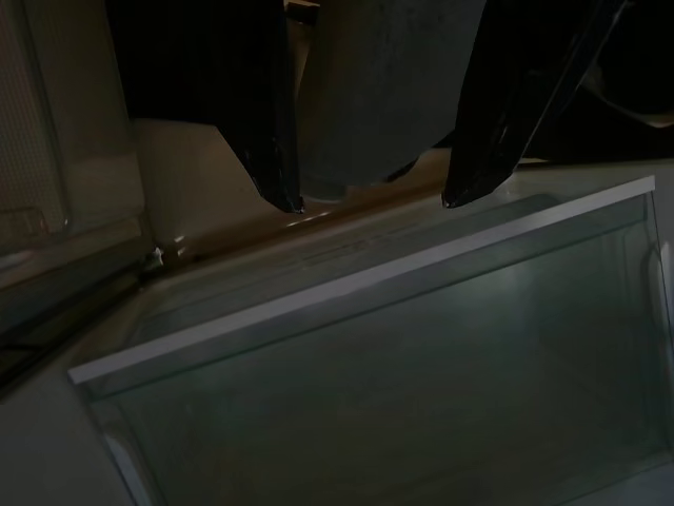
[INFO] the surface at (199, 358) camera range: 29.5 centimetres
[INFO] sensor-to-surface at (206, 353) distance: 29.5 centimetres
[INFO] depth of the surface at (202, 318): 30.2 centimetres
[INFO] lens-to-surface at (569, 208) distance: 30.0 centimetres
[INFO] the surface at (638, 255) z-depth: 33.1 centimetres
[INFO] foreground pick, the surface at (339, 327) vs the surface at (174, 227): The surface at (339, 327)
